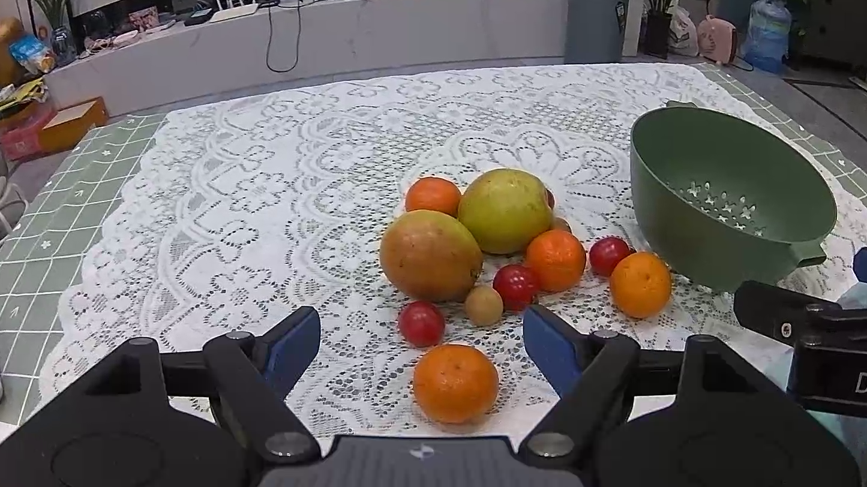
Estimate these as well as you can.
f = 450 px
Is a rightward move in the image the correct choice for getting from the green colander to the small tan fruit @ <483, 303>? Answer in JSON.
Answer: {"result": "no"}
From which side should air be blown at the green colander to move it away from the photo's middle, left or right? Answer in JSON.
Answer: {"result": "left"}
If you scatter-plot the objects' pixel coordinates on matplotlib's default y-up axes without inverting them, which of the green colander or the small tan fruit @ <483, 303> is plotted higher? Answer in JSON.
Answer: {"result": "the small tan fruit"}
